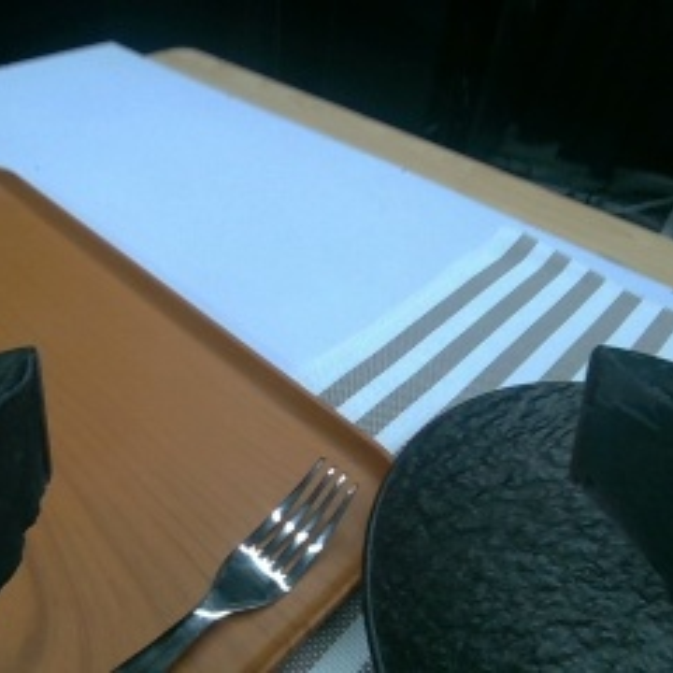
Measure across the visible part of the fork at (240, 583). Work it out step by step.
Actual span ≈ 2.0 cm
Endpoints: (221, 565), (262, 604)
Span in the image = √((262 - 221)² + (604 - 565)²) = 57 px
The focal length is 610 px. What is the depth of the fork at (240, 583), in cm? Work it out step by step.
Distance = focal length × actual span / span in the image = 610 × 2.0 / 57 = 21.4 cm
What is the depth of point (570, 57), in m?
1.617
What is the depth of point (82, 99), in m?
0.554
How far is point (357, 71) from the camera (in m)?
1.657
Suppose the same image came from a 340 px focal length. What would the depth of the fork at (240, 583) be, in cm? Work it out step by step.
Distance = focal length × actual span / span in the image = 340 × 2.0 / 57 = 11.9 cm
